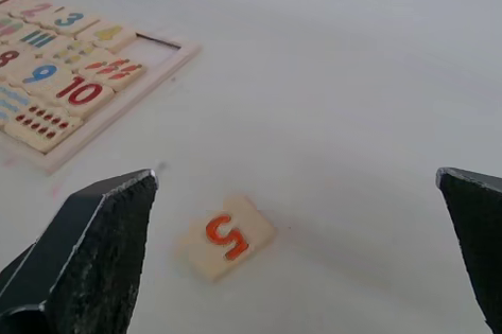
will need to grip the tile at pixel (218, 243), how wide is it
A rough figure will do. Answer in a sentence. The physical width of the tile at pixel (218, 243) comes out to 36 millimetres.
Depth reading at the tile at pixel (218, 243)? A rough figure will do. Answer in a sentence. The tile at pixel (218, 243) lies at roughly 173 millimetres from the camera.
